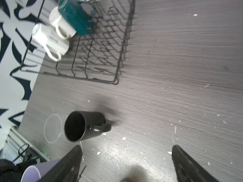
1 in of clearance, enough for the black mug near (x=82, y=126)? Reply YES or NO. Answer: NO.
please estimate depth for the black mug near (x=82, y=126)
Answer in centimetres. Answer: 34.8
